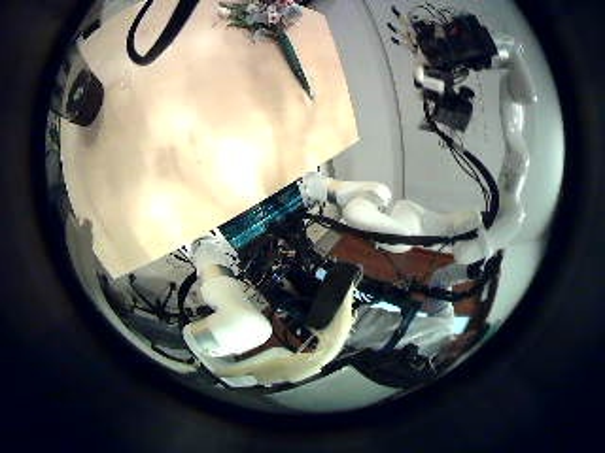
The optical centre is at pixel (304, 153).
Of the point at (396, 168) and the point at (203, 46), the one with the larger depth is the point at (396, 168).
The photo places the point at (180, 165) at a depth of 10.5 inches.
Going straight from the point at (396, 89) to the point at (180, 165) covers 48.8 inches.
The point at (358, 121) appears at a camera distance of 47.5 inches.
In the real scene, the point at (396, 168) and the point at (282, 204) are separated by 41.6 inches, point to point.
